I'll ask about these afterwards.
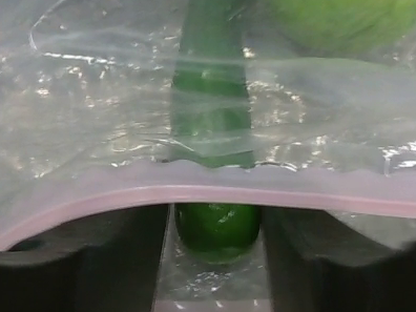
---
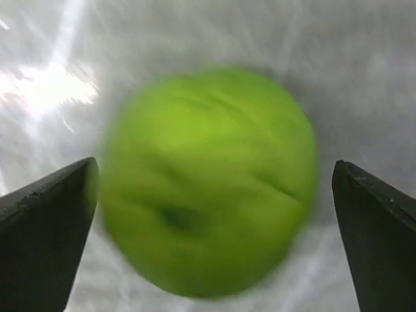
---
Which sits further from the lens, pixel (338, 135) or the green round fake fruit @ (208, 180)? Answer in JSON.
{"estimate": "pixel (338, 135)"}
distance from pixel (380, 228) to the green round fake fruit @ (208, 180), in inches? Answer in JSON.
{"estimate_in": 2.1}
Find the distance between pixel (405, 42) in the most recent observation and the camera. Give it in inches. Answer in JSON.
{"estimate_in": 5.6}
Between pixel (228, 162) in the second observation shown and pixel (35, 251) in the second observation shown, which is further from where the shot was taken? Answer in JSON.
{"estimate": "pixel (228, 162) in the second observation shown"}
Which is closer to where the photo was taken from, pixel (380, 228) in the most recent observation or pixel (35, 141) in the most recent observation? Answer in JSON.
{"estimate": "pixel (380, 228) in the most recent observation"}
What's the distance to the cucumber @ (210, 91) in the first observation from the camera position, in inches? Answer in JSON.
{"estimate_in": 6.4}
